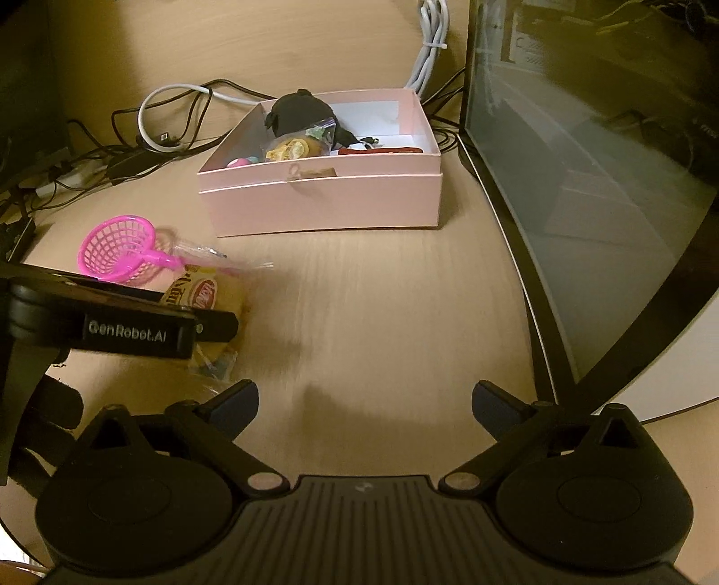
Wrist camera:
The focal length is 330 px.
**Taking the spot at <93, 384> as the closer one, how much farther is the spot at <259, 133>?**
157 mm

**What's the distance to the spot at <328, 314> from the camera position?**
223 mm

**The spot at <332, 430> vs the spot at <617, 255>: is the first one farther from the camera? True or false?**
True

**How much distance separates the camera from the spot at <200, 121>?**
407 mm

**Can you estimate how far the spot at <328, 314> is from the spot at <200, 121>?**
408 mm

